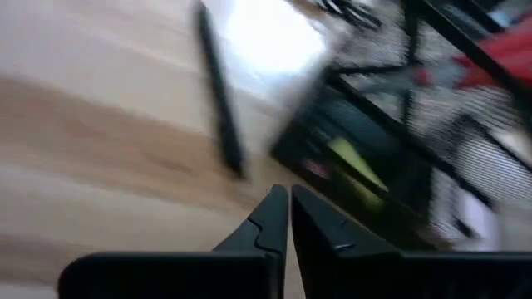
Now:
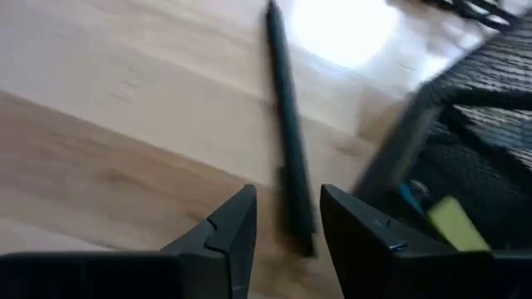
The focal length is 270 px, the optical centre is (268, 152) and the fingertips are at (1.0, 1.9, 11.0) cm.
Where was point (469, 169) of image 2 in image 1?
[352, 119]
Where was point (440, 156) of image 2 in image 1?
[334, 112]
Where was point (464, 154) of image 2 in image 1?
[349, 109]
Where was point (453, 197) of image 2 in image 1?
[344, 137]
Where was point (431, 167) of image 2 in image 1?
[327, 119]
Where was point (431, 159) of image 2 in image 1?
[328, 115]
